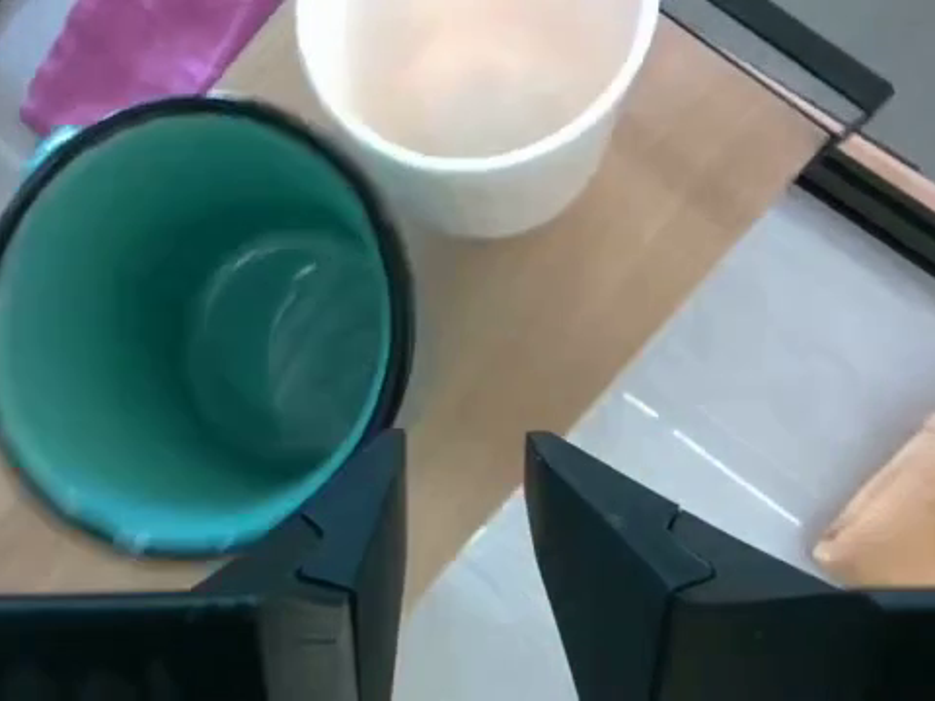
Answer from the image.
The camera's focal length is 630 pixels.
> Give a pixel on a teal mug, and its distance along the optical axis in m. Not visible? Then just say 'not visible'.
x=191, y=370, 0.224 m
